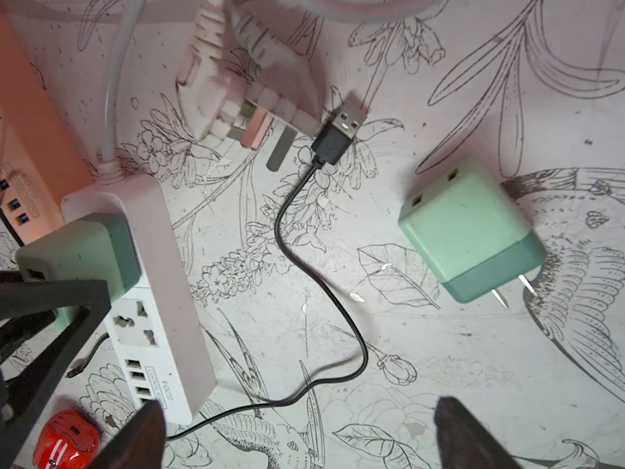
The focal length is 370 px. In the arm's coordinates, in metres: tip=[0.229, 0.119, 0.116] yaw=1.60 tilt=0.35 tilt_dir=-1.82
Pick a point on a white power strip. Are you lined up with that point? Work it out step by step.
White power strip: pixel (151, 322)
Going straight down, the gripper lands at: (373, 239)
Error right in the picture ~ -0.127 m
Error up in the picture ~ -0.059 m
Picture right, in the arm's axes = (cos(yaw), sin(yaw)) = (cos(1.60), sin(1.60)) = (-0.029, 1.000)
Picture up, in the arm's axes = (-sin(yaw), cos(yaw)) = (-1.000, -0.029)
Move = error right * picture right + error up * picture up = -0.127 * (-0.029, 1.000) + (-0.059) * (-1.000, -0.029) = (0.063, -0.125) m
Goal = tip + move = (0.229, 0.119) + (0.063, -0.125) = (0.292, -0.006) m
Length of the move = sqrt(0.063**2 + (-0.125)**2) = 0.140 m
Lined up (within 0.02 m)? 0.140 >= 0.02, so no
